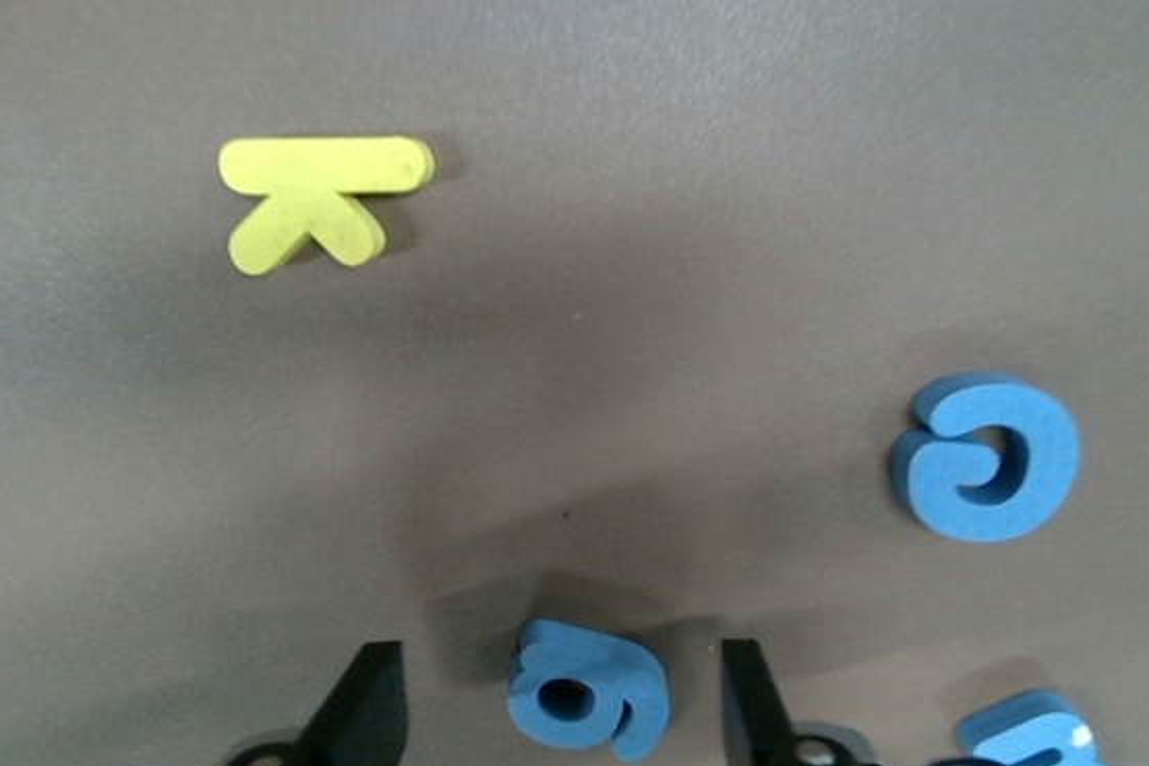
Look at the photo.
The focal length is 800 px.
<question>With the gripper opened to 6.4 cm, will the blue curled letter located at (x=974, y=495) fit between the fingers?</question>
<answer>yes</answer>
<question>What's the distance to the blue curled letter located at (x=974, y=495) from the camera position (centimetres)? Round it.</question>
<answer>15 cm</answer>
